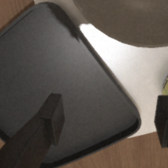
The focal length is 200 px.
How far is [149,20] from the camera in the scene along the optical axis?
0.19 metres

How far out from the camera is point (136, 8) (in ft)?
0.64

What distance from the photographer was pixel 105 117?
276 millimetres

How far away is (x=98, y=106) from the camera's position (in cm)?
26.6
